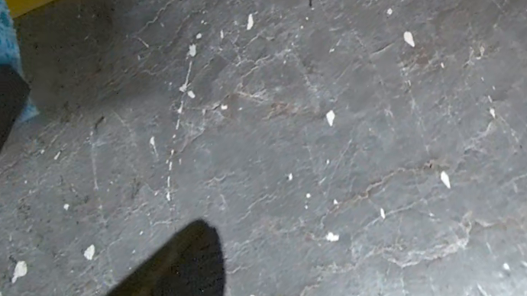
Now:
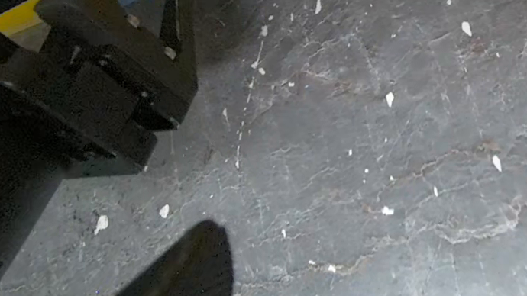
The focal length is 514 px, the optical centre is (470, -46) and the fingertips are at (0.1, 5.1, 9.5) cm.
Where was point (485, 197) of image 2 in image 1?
[434, 216]
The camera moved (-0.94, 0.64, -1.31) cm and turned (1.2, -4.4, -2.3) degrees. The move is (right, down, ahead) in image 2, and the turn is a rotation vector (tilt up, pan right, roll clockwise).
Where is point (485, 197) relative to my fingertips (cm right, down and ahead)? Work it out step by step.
Same point in image 1: (434, 216)
Lens distortion: small
Without the rotation = (434, 216) rotated by (-1.2, 4.4, 2.3) degrees = (463, 228)
Disparity in y = 228 − 197 = 31 px
Pixels from centre = 228 − (-46) = 274 px
Depth = (focal length × move down − pixels from centre × move ahead) ÷ disparity = (514 × 0.64 − 274 × (-1.31)) ÷ 31 = (328.96 − (-358.94)) ÷ 31 = 687.9 ÷ 31 = 22.2 cm
Right of the camera ≈ 0.7 cm
Down from the camera ≈ 9.8 cm
Offset = (right, down, depth) − fingertips = (0.7, 9.8, 22.2) − (0.1, 5.1, 9.5) = (0.6, 4.7, 12.7) cm
Between the fingers? no
